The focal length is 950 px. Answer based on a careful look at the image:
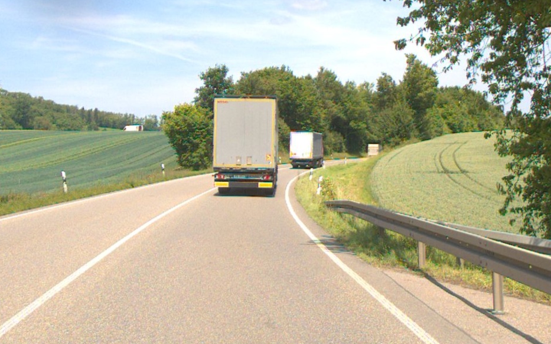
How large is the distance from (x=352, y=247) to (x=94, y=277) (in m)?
6.08

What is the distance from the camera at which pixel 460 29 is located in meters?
18.2

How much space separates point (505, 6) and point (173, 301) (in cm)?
954

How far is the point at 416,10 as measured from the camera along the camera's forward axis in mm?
14647

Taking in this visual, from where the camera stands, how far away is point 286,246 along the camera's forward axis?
55.7 ft

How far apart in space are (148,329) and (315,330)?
4.91ft

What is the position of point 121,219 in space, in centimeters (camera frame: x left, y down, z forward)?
(389, 114, 2404)

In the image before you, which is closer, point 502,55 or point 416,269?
point 416,269

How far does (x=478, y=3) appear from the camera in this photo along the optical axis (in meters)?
15.1

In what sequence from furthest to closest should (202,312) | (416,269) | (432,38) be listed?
(432,38), (416,269), (202,312)

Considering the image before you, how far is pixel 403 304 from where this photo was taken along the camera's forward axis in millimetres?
10358

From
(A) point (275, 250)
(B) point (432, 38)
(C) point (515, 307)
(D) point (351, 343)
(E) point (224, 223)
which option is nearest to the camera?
(D) point (351, 343)

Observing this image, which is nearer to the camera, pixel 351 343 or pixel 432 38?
pixel 351 343

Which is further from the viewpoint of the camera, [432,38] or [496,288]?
[432,38]

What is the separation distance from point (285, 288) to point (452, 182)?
6542cm

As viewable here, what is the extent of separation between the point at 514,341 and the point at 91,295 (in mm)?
4647

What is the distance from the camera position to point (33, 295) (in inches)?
412

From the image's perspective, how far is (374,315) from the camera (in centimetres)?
950

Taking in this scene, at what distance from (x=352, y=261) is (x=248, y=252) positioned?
6.20ft

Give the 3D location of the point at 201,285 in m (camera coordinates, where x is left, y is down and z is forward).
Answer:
(0.89, 1.31, 11.49)

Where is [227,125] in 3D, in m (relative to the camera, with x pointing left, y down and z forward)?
(1.91, -1.77, 38.02)

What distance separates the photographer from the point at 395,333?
27.8 ft

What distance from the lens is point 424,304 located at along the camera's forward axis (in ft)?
33.9
